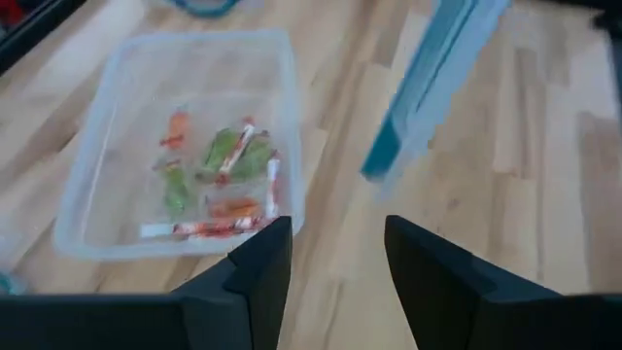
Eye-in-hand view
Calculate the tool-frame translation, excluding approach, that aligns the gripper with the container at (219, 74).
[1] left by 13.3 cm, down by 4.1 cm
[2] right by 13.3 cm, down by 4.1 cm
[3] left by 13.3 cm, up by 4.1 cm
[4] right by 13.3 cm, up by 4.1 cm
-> 3
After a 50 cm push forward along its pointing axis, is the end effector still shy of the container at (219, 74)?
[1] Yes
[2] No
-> 2
